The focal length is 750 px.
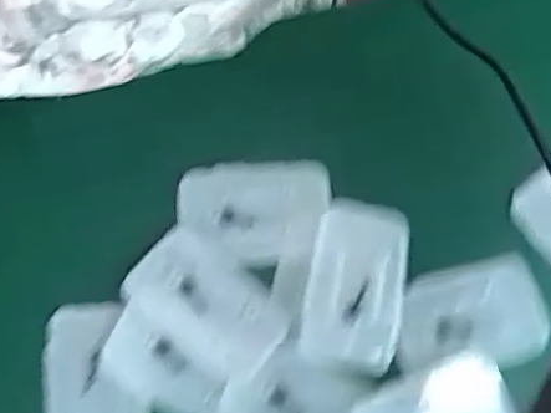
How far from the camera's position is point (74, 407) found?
31.6cm

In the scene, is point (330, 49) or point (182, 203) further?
point (330, 49)

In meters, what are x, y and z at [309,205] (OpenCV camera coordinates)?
(0.015, 0.000, 0.349)

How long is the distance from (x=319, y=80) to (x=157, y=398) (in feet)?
0.743

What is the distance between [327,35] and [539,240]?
0.176 metres

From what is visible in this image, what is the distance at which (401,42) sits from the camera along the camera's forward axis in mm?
442

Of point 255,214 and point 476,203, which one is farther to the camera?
point 476,203

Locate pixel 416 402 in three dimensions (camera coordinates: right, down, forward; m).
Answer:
(0.061, 0.087, 0.336)

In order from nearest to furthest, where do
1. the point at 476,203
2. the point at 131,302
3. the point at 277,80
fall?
1. the point at 131,302
2. the point at 476,203
3. the point at 277,80

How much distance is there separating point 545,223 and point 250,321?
148 millimetres

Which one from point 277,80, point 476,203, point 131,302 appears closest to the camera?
point 131,302

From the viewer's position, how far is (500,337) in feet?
1.150

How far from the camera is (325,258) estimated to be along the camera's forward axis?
0.339m

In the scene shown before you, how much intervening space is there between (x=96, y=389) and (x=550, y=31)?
0.301 m

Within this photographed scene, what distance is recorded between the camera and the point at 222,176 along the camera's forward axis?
1.163 feet

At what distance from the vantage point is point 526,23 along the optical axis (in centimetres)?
43.4

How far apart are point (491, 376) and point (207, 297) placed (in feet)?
0.432

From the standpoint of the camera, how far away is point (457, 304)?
0.349m

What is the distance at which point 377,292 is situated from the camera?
34.0 centimetres

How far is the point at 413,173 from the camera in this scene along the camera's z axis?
0.444 meters

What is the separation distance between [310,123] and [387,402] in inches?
7.52

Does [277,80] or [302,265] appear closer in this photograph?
[302,265]

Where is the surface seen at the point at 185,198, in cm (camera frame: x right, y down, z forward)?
(-4.3, -0.4, 35.1)
